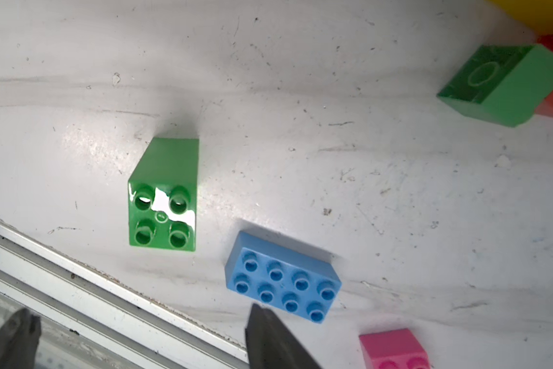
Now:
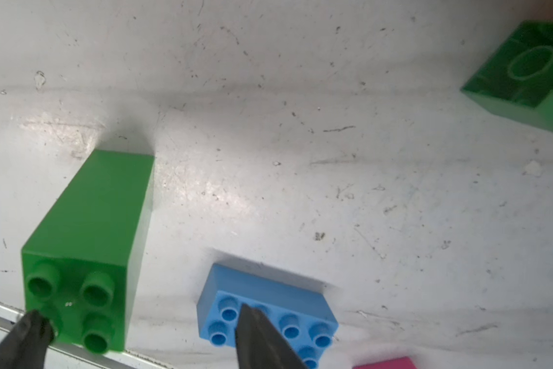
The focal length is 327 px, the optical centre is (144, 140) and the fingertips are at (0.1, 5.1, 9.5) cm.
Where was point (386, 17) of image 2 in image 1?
[374, 40]
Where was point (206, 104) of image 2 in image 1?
[238, 101]
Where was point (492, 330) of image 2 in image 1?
[483, 307]
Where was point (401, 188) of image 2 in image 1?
[393, 173]
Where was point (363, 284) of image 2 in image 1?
[365, 257]
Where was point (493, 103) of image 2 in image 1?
[461, 105]
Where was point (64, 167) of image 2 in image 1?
[128, 145]
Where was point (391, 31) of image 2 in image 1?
[379, 50]
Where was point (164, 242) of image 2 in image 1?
[200, 210]
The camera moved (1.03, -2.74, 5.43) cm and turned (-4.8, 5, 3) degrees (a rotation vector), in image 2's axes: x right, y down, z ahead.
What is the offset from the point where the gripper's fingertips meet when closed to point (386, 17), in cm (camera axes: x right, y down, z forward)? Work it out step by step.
Same point in image 1: (374, 40)
Lens distortion: small
Without the rotation = (374, 40) rotated by (4.8, -5, -3) degrees = (334, 5)
Parallax in x = 334 − 386 = -52 px
Pixels from centre = 334 − 144 = 190 px
Depth = (focal length × move right − pixels from centre × move ahead) ÷ parallax = (327 × 1.03 − 190 × 5.43) ÷ (-52) = (336.81 − 1031.7) ÷ (-52) = -694.89 ÷ (-52) = 13.4 cm
Right of the camera ≈ 10.0 cm
Down from the camera ≈ -4.7 cm
Offset = (right, down, depth) − fingertips = (10.0, -4.7, 13.4) − (0.1, 5.1, 9.5) = (9.9, -9.8, 3.9) cm
Between the fingers? no
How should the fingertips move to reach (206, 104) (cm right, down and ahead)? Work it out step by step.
Same point in image 1: (238, 101)
Lens distortion: small
Without the rotation = (238, 101) rotated by (4.8, -5, -3) degrees = (206, 70)
Parallax in y = 70 − 104 = -34 px
Pixels from centre = 70 − 140 = -70 px
Depth = (focal length × move down − pixels from centre × move ahead) ÷ parallax = (327 × (-2.74) − (-70) × 5.43) ÷ (-34) = (-895.98 − (-380.1)) ÷ (-34) = -515.88 ÷ (-34) = 15.2 cm
Right of the camera ≈ 2.9 cm
Down from the camera ≈ -1.5 cm
Offset = (right, down, depth) − fingertips = (2.9, -1.5, 15.2) − (0.1, 5.1, 9.5) = (2.8, -6.6, 5.7) cm
Between the fingers? no
